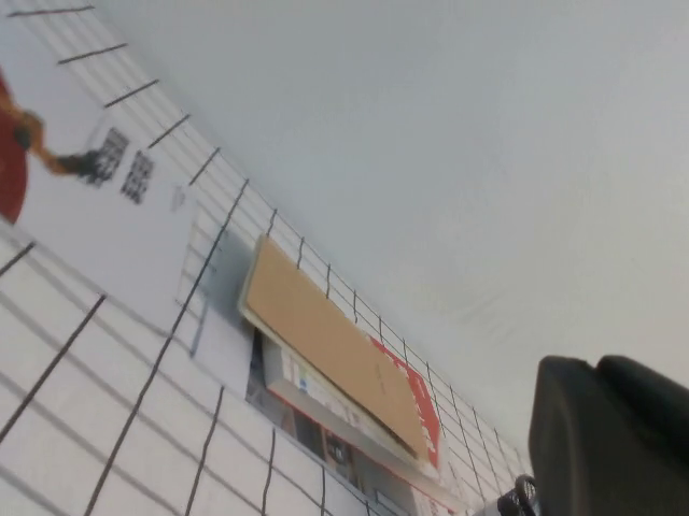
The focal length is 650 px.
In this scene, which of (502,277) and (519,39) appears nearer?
(519,39)

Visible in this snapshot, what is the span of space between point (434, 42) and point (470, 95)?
0.069m

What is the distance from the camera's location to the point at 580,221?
2.557ft

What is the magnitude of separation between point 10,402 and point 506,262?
0.624m

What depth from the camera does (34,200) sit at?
38.5 centimetres

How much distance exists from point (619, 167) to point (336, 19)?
0.358 meters

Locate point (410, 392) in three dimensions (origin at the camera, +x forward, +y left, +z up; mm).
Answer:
(623, -61, -123)

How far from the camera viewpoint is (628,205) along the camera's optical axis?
2.530ft

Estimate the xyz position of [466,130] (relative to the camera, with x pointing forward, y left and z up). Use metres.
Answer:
(0.732, -0.134, 0.149)

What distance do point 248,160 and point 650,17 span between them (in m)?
0.453

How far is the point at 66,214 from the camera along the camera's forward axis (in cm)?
40.2

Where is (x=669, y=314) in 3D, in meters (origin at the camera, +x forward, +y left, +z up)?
(0.836, -0.408, -0.064)

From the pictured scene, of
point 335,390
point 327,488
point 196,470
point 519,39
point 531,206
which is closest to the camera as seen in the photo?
point 196,470

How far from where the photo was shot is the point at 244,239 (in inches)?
24.42

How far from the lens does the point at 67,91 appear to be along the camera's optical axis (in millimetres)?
505

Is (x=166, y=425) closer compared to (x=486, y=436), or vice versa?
(x=166, y=425)

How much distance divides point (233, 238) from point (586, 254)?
1.450 feet

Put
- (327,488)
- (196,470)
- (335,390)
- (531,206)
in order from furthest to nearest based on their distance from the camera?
(531,206) → (335,390) → (327,488) → (196,470)

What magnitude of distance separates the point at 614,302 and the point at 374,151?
0.363 m

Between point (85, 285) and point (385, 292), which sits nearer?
point (85, 285)

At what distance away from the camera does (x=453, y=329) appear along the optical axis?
0.841 metres

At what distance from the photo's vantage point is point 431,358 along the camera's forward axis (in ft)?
2.810

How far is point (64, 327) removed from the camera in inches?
13.35
